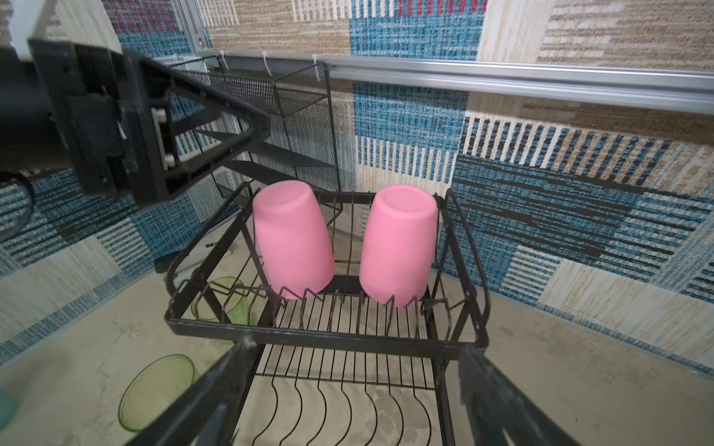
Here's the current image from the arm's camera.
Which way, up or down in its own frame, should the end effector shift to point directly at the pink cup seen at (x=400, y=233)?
down
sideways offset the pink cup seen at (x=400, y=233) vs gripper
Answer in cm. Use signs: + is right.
+4.2
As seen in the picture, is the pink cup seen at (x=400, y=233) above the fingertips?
yes
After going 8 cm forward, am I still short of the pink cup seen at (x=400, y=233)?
yes
